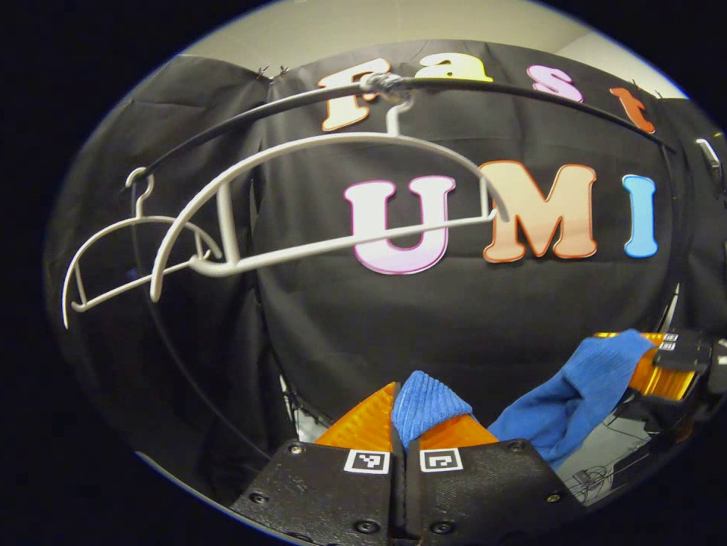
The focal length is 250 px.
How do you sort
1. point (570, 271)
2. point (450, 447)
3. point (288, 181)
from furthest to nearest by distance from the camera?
point (288, 181), point (570, 271), point (450, 447)

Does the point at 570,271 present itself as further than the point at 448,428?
Yes

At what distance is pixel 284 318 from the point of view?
82.5cm

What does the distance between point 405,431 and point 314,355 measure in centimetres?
80.3

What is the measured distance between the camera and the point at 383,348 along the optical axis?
0.723m

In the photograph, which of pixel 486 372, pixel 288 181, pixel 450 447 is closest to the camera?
pixel 450 447

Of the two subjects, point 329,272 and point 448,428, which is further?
point 329,272

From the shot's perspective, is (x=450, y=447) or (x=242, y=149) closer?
(x=450, y=447)

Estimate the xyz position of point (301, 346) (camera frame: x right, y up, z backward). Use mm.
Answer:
(-232, -299, -825)

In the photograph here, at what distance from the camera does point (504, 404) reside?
22.48 inches

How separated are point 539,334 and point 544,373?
150 mm

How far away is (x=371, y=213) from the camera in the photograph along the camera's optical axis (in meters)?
0.687

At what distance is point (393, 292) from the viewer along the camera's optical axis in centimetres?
67.4

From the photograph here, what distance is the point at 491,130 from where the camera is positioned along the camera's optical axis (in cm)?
47.0

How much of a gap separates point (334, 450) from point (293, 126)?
96.6 centimetres

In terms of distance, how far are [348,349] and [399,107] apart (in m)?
0.754

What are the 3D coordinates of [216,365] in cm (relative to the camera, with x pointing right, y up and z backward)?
(-51.5, -34.2, -66.2)

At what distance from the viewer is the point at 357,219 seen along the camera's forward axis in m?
0.708

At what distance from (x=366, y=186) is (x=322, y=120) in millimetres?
349

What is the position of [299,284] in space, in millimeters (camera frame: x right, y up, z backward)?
(-214, -43, -787)

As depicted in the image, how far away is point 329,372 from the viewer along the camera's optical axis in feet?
2.670

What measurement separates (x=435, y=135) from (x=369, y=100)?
0.273m

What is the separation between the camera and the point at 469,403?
63.0cm
